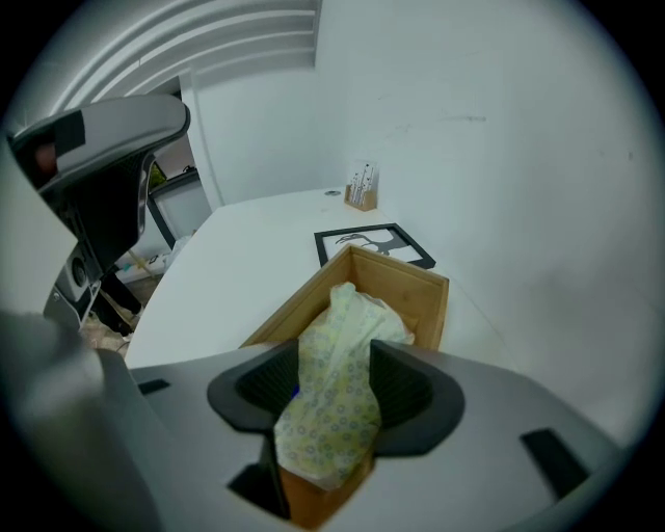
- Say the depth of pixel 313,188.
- 51.1 in.
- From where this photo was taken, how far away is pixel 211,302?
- 8.6 in.
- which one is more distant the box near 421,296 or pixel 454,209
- Pixel 454,209.
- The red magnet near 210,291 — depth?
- Not in view.
